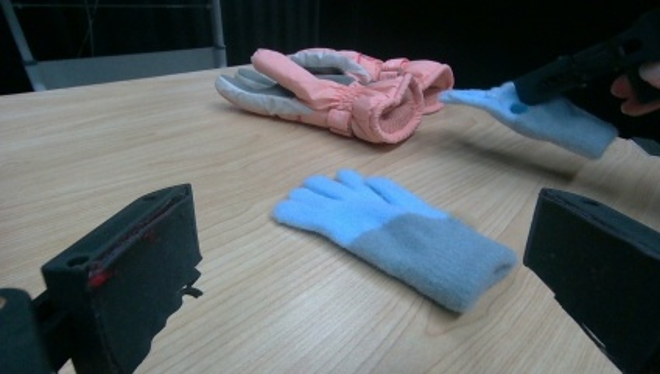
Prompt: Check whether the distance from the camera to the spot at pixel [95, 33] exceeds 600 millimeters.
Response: Yes.

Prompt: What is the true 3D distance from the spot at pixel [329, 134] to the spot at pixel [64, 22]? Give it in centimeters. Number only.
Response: 158.1

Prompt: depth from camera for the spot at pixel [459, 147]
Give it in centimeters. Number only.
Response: 32.0

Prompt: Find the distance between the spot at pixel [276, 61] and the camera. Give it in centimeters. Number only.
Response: 33.2

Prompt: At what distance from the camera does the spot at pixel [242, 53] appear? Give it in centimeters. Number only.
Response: 160.7

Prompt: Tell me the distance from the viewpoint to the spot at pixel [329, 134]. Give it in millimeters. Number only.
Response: 328

